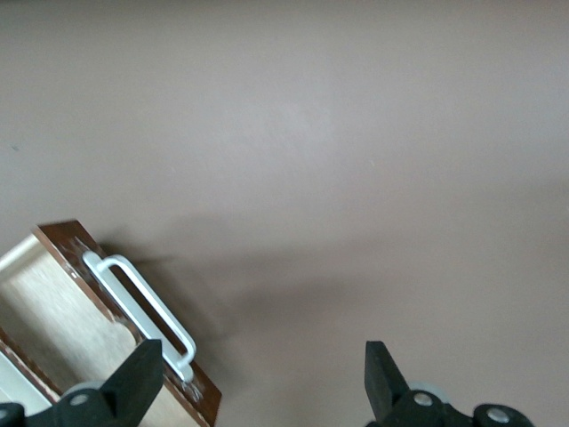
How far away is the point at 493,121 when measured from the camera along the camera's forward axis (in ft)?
1.90

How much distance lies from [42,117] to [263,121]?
369 millimetres

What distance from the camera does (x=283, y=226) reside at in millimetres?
610

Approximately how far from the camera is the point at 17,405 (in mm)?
98

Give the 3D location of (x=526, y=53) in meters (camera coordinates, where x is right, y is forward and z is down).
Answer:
(0.394, 0.565, -0.270)

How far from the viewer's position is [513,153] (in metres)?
0.59

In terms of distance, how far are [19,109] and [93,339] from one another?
15.81 inches

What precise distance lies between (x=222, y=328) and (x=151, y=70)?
0.47 m

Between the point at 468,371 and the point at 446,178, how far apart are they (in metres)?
0.37

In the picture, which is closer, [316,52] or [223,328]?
[316,52]

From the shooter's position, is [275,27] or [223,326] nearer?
[275,27]

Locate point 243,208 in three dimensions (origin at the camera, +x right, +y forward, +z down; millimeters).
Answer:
(-77, 606, -17)

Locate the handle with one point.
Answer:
(139, 311)

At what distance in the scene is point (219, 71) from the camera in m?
0.57

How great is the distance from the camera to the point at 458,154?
58.8 cm

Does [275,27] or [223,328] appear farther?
[223,328]

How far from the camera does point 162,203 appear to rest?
0.60m

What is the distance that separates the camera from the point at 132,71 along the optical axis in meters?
0.56
